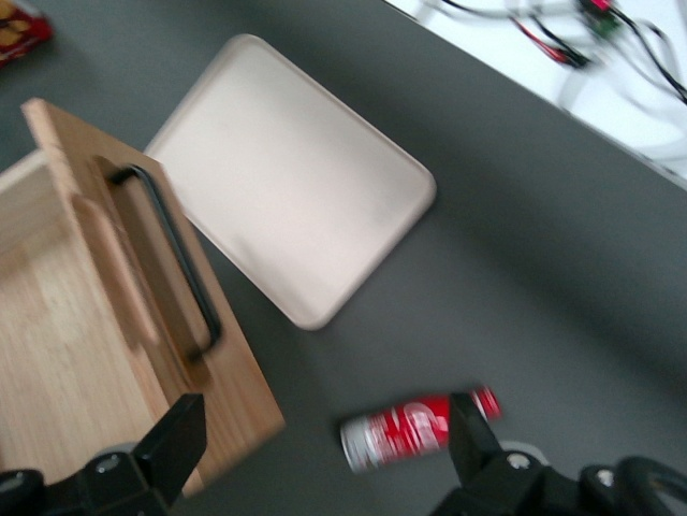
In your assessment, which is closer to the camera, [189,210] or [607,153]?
[607,153]

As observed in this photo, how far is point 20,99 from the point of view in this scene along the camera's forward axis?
27.47 inches

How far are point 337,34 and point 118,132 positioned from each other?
1.231 ft

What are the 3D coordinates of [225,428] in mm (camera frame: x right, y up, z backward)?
(-80, -111, -269)

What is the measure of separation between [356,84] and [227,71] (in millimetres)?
204

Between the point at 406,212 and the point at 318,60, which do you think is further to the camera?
the point at 318,60

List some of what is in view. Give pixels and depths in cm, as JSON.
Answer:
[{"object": "handle", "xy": [185, 255], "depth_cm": 29.5}, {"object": "can", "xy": [413, 429], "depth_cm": 48.3}]

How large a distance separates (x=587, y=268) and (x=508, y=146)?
0.180m

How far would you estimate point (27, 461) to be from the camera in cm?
35.4

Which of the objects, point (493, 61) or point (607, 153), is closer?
point (607, 153)

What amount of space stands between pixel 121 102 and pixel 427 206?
51.3 cm

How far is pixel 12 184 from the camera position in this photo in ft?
1.074

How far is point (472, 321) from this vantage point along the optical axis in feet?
1.710

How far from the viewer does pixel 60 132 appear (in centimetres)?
28.1

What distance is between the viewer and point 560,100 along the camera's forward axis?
1.709 ft

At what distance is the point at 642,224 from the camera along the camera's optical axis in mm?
490

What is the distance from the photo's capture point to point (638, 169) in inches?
19.51

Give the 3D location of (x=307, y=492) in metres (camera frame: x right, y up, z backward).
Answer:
(-0.054, -0.311, -0.546)
